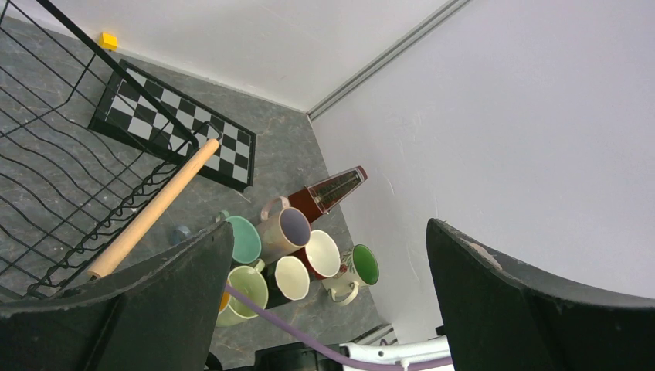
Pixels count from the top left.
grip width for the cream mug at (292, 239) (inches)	4.0
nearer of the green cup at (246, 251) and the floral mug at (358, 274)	green cup
